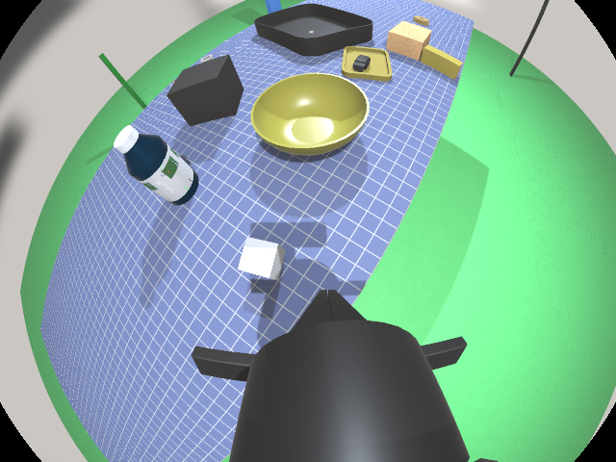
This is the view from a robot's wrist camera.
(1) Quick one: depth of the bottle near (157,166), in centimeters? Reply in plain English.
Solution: Somewhere near 20.0 centimetres.
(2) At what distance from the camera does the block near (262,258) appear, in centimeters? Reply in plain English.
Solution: Roughly 20.5 centimetres from the viewpoint.
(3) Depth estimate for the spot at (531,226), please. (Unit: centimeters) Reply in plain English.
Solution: Approximately 92.5 centimetres.
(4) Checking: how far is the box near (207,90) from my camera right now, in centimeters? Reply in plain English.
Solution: Close to 25.7 centimetres.
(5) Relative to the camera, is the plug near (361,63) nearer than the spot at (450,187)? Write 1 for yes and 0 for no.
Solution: 1
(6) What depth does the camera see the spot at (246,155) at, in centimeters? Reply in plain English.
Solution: Roughly 28.6 centimetres from the viewpoint.
